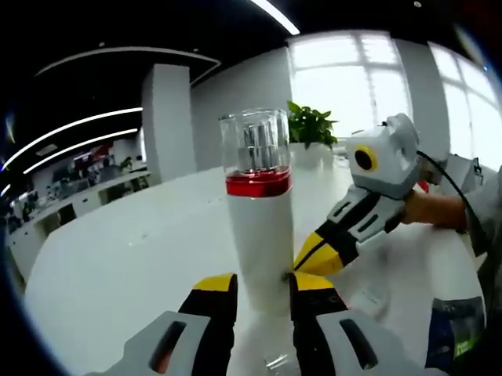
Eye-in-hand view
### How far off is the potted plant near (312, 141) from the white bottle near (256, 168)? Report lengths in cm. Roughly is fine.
approximately 81 cm

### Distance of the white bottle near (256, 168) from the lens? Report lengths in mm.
approximately 86 mm

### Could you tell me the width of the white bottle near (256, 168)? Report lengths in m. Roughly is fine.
approximately 0.04 m

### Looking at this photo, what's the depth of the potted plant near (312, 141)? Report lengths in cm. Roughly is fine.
approximately 80 cm

